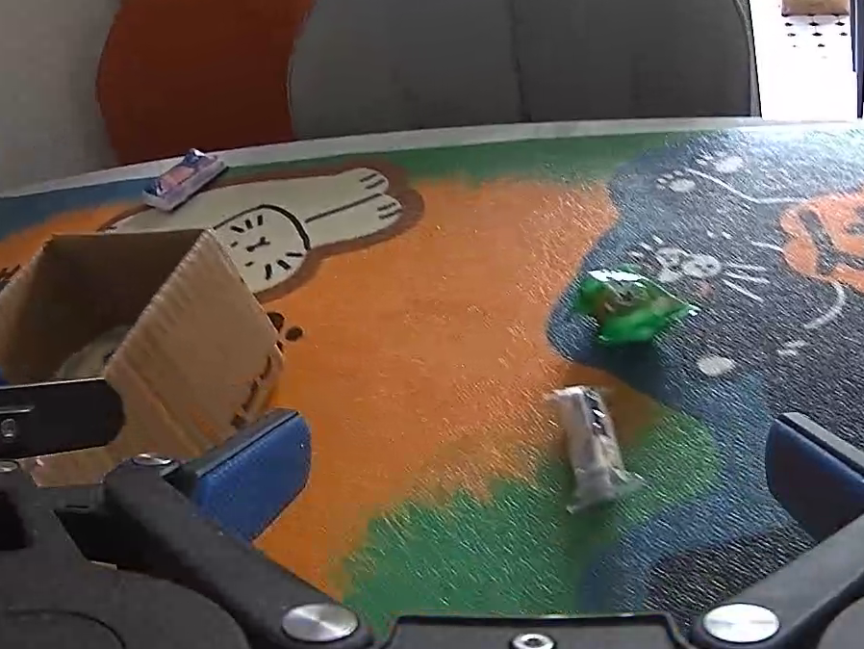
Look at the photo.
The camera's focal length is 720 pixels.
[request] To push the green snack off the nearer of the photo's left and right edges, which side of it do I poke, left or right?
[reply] left
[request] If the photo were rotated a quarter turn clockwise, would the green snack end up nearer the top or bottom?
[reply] bottom
